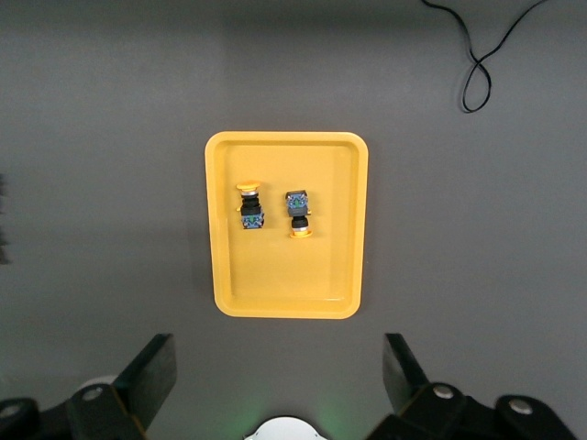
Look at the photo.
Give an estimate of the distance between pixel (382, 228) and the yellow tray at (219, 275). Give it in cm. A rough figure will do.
30 cm
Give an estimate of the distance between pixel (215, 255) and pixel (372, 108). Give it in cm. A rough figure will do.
37 cm
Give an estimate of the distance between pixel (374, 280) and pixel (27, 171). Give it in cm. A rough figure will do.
66 cm
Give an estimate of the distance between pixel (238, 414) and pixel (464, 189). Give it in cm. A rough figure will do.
64 cm
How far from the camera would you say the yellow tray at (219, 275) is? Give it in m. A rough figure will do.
That's 0.65 m.
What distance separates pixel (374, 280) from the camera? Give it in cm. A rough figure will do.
Looks like 66 cm.
